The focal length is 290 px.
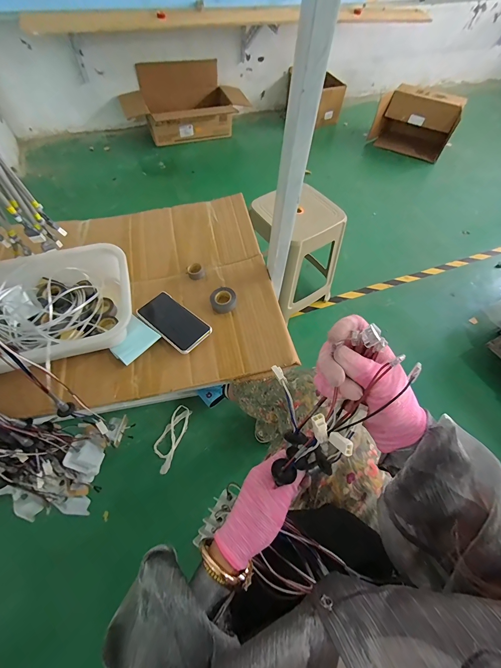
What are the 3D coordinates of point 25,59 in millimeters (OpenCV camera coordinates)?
(-1224, -1497, 1589)

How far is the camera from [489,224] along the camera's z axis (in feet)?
5.788

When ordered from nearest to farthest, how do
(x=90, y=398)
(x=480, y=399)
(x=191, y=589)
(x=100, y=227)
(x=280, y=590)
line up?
(x=191, y=589) < (x=280, y=590) < (x=90, y=398) < (x=100, y=227) < (x=480, y=399)

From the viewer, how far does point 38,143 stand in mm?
1843

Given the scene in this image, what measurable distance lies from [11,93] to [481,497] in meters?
2.624

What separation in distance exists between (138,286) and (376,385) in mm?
561

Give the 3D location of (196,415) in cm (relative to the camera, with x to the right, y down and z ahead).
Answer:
(-20.5, 30.9, 110.8)

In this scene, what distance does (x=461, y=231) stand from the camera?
1.756 m

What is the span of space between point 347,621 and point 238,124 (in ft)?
8.082

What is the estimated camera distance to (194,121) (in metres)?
1.847

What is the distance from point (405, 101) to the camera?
6.151 ft

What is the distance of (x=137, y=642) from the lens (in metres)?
0.309

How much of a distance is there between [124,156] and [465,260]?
211.6cm

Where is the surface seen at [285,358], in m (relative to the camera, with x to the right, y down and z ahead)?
(0.067, 0.047, 0.554)

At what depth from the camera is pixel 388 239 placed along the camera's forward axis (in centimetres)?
177.5

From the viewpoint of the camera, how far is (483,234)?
1.750 meters

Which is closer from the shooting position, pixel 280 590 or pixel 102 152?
pixel 280 590

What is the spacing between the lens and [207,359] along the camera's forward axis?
0.565 meters

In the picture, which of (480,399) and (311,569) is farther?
(480,399)

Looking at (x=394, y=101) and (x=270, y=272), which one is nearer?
(x=270, y=272)

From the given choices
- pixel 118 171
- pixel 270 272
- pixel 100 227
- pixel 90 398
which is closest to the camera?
pixel 90 398

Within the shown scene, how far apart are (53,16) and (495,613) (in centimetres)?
211.7

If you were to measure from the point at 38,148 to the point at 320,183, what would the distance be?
1.784m
